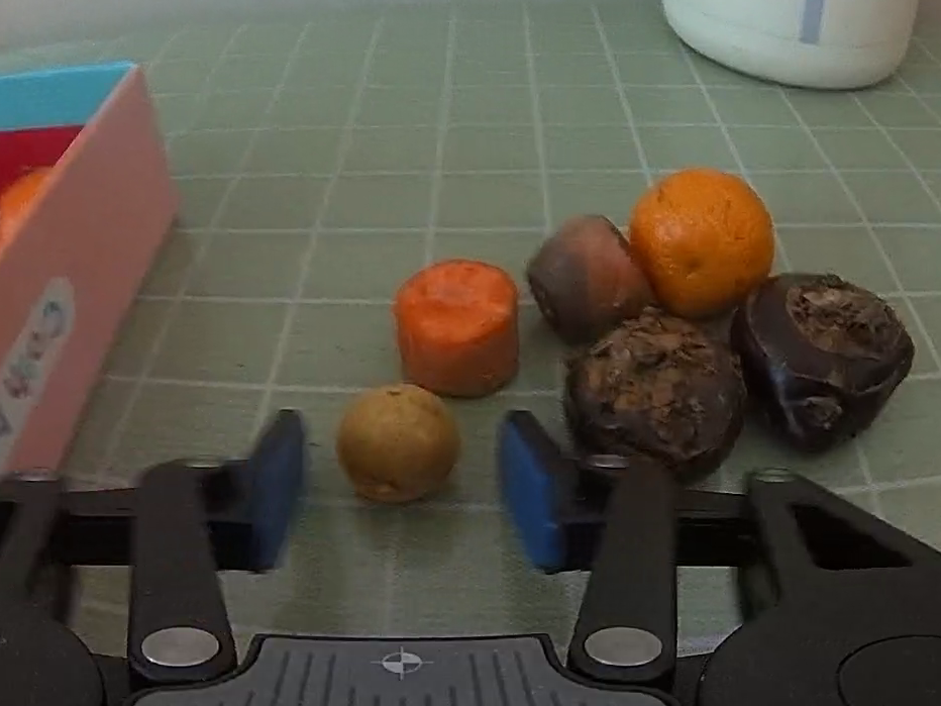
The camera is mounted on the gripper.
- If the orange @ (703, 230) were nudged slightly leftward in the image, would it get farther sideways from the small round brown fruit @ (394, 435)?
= no
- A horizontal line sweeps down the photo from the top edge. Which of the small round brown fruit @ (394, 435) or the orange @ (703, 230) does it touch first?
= the orange
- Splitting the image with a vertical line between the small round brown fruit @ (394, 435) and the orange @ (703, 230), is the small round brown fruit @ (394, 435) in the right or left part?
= left
